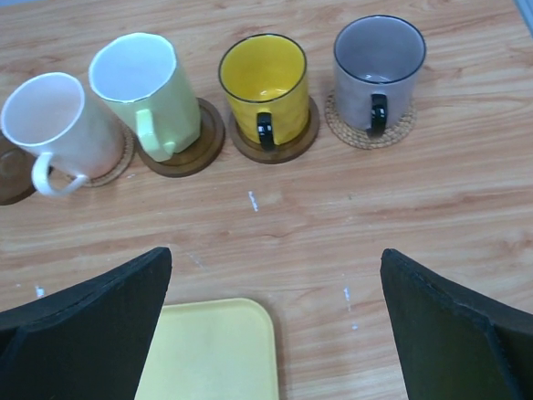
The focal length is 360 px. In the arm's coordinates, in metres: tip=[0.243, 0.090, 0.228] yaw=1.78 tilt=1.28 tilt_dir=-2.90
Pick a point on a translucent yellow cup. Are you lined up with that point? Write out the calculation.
Translucent yellow cup: at (262, 68)
Going straight down, the gripper lands at: (304, 319)
Error right in the image ≈ -0.039 m
Error up in the image ≈ 0.262 m
Image right, in the arm's axes = (cos(yaw), sin(yaw)) = (cos(1.78), sin(1.78)) = (-0.208, 0.978)
Image up, in the arm's axes = (-sin(yaw), cos(yaw)) = (-0.978, -0.208)
Move = error right · image right + error up · image up = -0.039 · (-0.208, 0.978) + 0.262 · (-0.978, -0.208) = (-0.248, -0.093) m
Goal = tip + move = (0.243, 0.090) + (-0.248, -0.093) = (-0.005, -0.003) m
Distance to move = √((-0.248)² + (-0.093)²) = 0.265 m
Lined up (within 0.02 m)? 0.265 ≥ 0.02, so no
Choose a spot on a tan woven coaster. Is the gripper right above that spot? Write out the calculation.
Tan woven coaster: at (356, 137)
Going straight down, the gripper lands at: (304, 319)
Error right in the image ≈ 0.063 m
Error up in the image ≈ 0.201 m
Image right, in the arm's axes = (cos(yaw), sin(yaw)) = (cos(1.78), sin(1.78)) = (-0.208, 0.978)
Image up, in the arm's axes = (-sin(yaw), cos(yaw)) = (-0.978, -0.208)
Move = error right · image right + error up · image up = 0.063 · (-0.208, 0.978) + 0.201 · (-0.978, -0.208) = (-0.210, 0.020) m
Goal = tip + move = (0.243, 0.090) + (-0.210, 0.020) = (0.033, 0.110) m
Distance to move = √((-0.210)² + 0.020²) = 0.211 m
Lined up (within 0.02 m)? 0.211 ≥ 0.02, so no
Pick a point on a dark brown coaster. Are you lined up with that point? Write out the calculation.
Dark brown coaster: at (288, 151)
Going straight down, the gripper lands at: (304, 319)
Error right in the image ≈ -0.015 m
Error up in the image ≈ 0.184 m
Image right, in the arm's axes = (cos(yaw), sin(yaw)) = (cos(1.78), sin(1.78)) = (-0.208, 0.978)
Image up, in the arm's axes = (-sin(yaw), cos(yaw)) = (-0.978, -0.208)
Move = error right · image right + error up · image up = -0.015 · (-0.208, 0.978) + 0.184 · (-0.978, -0.208) = (-0.177, -0.053) m
Goal = tip + move = (0.243, 0.090) + (-0.177, -0.053) = (0.066, 0.037) m
Distance to move = √((-0.177)² + (-0.053)²) = 0.185 m
Lined up (within 0.02 m)? 0.185 ≥ 0.02, so no
